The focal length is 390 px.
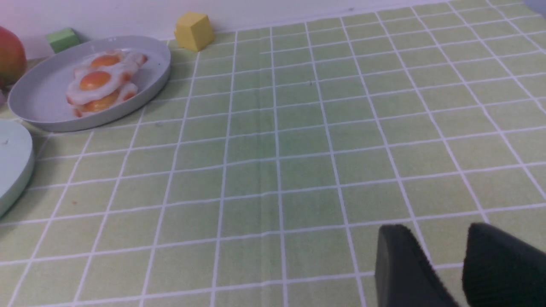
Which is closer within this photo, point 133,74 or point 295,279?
point 295,279

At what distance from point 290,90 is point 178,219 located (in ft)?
0.62

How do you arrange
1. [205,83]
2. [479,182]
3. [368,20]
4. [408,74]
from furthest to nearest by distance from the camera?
[368,20] → [205,83] → [408,74] → [479,182]

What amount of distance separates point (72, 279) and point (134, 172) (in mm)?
107

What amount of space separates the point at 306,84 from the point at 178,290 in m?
0.26

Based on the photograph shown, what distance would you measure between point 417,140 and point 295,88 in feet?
0.48

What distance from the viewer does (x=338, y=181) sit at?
0.32 metres

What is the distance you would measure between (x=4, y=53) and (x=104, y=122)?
0.607 feet

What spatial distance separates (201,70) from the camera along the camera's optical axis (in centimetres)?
47.5

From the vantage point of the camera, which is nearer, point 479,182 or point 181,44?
point 479,182

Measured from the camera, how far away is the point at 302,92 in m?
0.41

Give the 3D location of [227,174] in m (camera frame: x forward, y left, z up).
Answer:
(0.339, 0.047, -0.012)

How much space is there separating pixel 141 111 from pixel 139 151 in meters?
0.07

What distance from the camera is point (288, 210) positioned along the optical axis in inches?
11.87

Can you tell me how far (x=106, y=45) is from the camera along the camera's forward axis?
52.7 cm

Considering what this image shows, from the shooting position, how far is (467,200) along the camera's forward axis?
28.8 cm

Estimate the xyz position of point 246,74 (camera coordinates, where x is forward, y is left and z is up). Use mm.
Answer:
(457, 41, 102)

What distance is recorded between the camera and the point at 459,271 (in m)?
0.25

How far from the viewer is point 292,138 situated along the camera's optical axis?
36.3 cm

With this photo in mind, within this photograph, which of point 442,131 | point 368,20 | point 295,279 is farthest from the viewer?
point 368,20

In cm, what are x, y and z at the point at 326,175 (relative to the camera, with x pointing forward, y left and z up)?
(32.4, -3.8, -1.2)

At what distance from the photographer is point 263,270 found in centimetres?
26.7

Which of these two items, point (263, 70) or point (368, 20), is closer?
point (263, 70)
